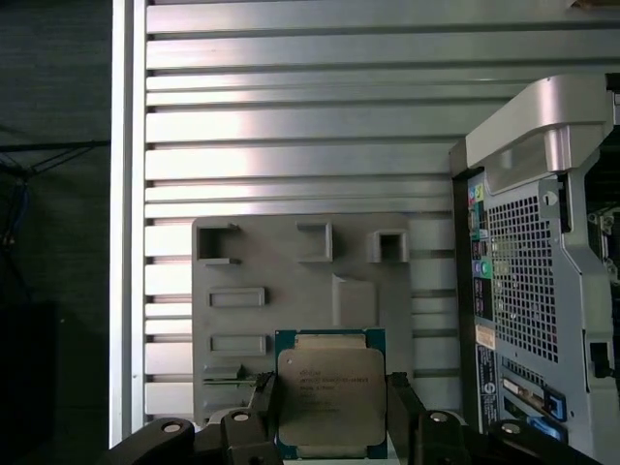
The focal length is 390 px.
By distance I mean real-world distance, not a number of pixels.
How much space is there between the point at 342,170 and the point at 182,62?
0.676ft

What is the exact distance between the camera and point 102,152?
125.7 cm

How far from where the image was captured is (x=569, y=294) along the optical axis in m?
0.229

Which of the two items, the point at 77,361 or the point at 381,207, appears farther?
the point at 77,361

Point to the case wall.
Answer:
[523, 272]

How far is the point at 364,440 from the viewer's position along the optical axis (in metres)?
0.150

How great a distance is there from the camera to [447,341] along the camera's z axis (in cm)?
38.5

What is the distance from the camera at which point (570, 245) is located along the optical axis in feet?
0.769

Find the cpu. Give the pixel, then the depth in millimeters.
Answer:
[331,392], 152 millimeters

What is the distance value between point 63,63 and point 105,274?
28.85 inches

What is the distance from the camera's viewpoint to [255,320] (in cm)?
38.2

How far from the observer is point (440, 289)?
0.388 m

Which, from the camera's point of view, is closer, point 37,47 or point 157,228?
point 157,228

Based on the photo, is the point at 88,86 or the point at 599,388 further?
the point at 88,86

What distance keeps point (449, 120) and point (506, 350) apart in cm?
23.1

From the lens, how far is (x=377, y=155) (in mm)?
397

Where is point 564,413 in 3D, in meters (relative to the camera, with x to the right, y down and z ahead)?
(0.159, 0.109, 0.235)

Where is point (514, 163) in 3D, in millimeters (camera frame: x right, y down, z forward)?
(156, -55, 289)

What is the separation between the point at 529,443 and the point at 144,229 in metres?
0.380

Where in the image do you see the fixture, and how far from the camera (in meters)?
[292, 281], 0.384 meters
